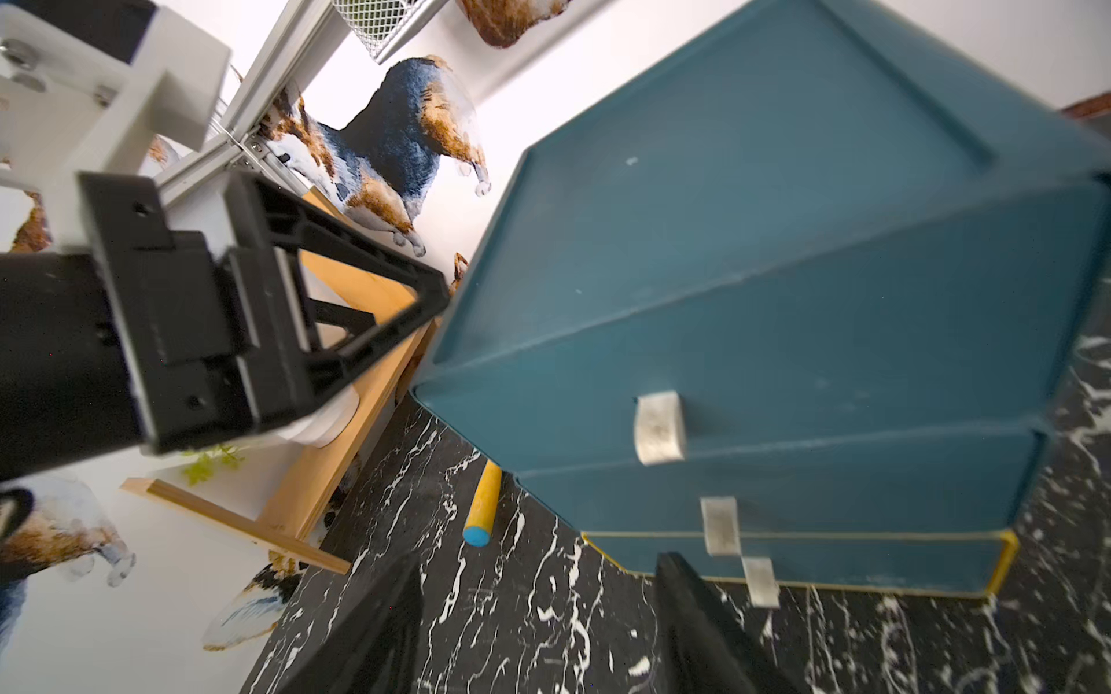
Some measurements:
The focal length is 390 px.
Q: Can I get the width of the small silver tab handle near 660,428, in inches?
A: 0.6 inches
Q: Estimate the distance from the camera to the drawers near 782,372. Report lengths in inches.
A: 4.5 inches
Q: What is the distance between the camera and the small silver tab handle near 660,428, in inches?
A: 4.8 inches
